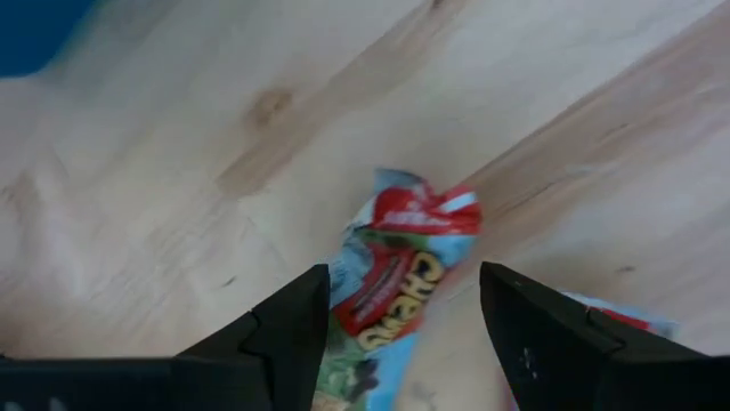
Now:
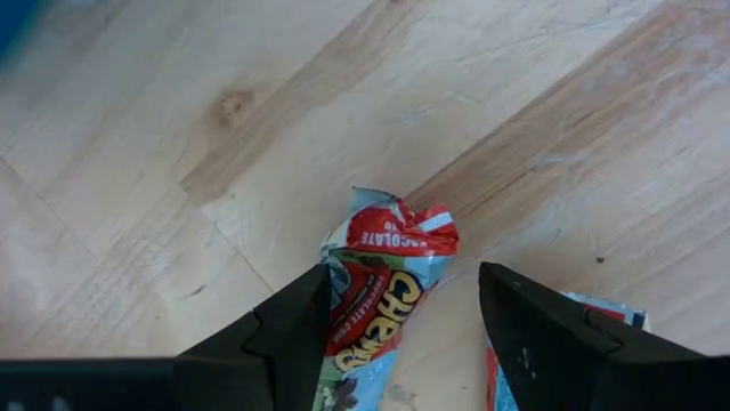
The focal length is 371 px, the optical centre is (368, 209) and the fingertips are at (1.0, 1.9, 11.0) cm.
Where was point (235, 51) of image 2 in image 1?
[276, 54]
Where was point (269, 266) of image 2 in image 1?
[300, 259]
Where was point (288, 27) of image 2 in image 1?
[330, 30]
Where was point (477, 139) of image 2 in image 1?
[509, 146]
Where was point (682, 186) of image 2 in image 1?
[713, 201]
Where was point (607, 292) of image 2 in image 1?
[635, 301]
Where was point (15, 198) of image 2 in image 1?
[60, 188]
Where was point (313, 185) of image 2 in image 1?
[346, 183]
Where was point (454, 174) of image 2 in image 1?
[484, 179]
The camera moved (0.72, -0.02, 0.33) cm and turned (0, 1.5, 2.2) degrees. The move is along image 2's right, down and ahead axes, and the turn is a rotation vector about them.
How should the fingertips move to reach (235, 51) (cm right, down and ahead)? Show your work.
Match in image 1: (276, 54)
Lens distortion: small
Without the rotation = (276, 54) rotated by (0, -1.5, -2.2) degrees = (260, 57)
Disparity in x = 260 - 235 = 25 px
Pixels from centre = 260 - 368 = -108 px
Depth = (focal length * move right - pixels from centre * move ahead) / disparity = (371 * 0.72 - (-108) * 0.33) / 25 = (267.12 - (-35.64)) / 25 = 302.76 / 25 = 12.1 cm
Right of the camera = (x - centre x) * depth / focal length = (235 - 368) * 12.1 / 371 = -4.3 cm
Down from the camera = (y - centre y) * depth / focal length = (51 - 209) * 12.1 / 371 = -5.2 cm
Offset = (right, down, depth) - fingertips = (-4.3, -5.2, 12.1) - (1.0, 1.9, 11.0) = (-5.3, -7.1, 1.1) cm
Between the fingers? no
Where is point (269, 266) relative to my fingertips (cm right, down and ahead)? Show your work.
Match in image 1: (300, 259)
Lens distortion: small
Without the rotation = (300, 259) rotated by (0, -1.5, -2.2) degrees = (292, 262)
Disparity in x = 292 - 269 = 23 px
Pixels from centre = 292 - 368 = -76 px
Depth = (focal length * move right - pixels from centre * move ahead) / disparity = (371 * 0.72 - (-76) * 0.33) / 23 = (267.12 - (-25.08)) / 23 = 292.2 / 23 = 12.7 cm
Right of the camera = (x - centre x) * depth / focal length = (269 - 368) * 12.7 / 371 = -3.4 cm
Down from the camera = (y - centre y) * depth / focal length = (266 - 209) * 12.7 / 371 = 2.0 cm
Offset = (right, down, depth) - fingertips = (-3.4, 2.0, 12.7) - (1.0, 1.9, 11.0) = (-4.4, 0.1, 1.7) cm
Between the fingers? no
